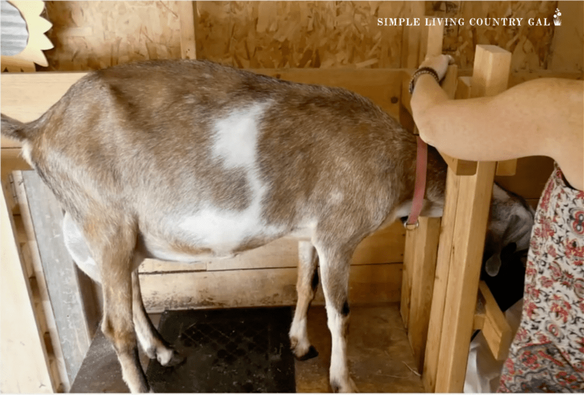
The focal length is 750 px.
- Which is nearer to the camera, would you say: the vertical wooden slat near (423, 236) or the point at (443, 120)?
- the point at (443, 120)
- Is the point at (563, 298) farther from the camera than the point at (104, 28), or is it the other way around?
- the point at (104, 28)
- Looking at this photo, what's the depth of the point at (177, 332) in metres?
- roughly 2.00m
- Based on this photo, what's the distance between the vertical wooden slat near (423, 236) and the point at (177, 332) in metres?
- roughly 0.70m
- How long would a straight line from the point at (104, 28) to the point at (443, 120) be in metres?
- roughly 0.88m
